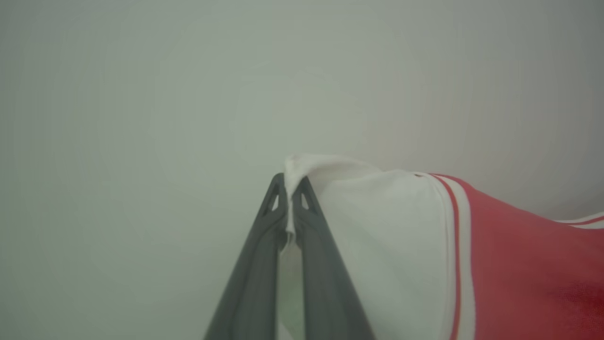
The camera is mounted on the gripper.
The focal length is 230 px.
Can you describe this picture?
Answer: A gripper's two dark jaws pinch the edge of a white and red cloth in front of a plain pale background.
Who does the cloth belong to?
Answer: The photo can't show who owns it.
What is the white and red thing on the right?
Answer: A piece of fabric
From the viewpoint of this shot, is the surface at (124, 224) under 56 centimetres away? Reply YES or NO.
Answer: YES
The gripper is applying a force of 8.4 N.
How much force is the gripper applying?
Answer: 8.4 N
